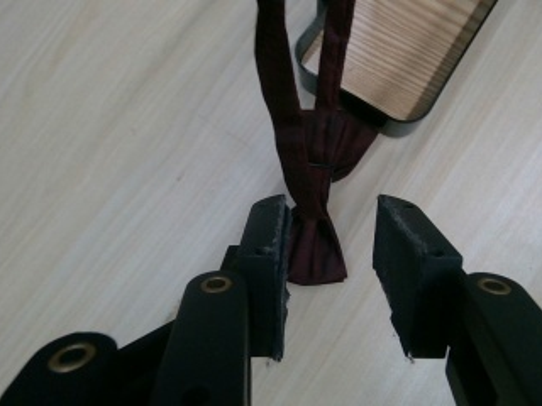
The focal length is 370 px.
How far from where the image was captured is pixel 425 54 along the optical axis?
252mm

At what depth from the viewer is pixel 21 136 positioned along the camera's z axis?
289 millimetres

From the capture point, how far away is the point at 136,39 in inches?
11.49

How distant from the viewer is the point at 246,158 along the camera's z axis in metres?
0.264

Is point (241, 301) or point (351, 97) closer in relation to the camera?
point (241, 301)

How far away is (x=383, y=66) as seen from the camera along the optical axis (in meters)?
0.255

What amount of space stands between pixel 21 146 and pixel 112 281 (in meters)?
0.127

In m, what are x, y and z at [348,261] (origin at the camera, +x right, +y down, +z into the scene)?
(0.052, 0.039, 0.243)

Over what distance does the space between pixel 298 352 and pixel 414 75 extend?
0.673 ft

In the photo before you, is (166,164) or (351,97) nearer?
(351,97)

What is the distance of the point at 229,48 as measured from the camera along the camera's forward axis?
0.922 ft

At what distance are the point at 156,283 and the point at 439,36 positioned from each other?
26.4 centimetres

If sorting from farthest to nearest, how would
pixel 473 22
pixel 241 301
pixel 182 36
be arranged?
pixel 182 36
pixel 473 22
pixel 241 301

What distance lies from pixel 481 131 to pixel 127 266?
264 millimetres

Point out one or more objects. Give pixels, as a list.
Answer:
- dark maroon bow tie (312, 244)

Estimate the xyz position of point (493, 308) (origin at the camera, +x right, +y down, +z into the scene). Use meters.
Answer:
(0.039, 0.018, 0.060)

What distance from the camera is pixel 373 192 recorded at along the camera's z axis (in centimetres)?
24.9

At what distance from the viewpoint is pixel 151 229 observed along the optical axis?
26.4 cm
